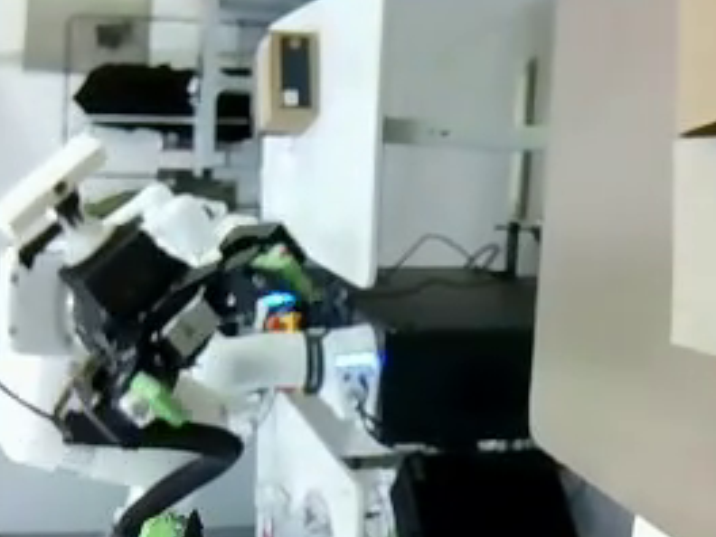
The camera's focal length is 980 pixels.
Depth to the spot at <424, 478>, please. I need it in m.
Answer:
Approximately 2.51 m.
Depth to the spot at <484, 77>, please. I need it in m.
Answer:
Approximately 3.15 m.
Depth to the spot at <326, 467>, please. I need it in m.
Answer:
Approximately 2.07 m.
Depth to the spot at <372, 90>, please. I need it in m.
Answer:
Approximately 1.75 m.
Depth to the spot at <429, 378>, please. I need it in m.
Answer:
Approximately 1.94 m.
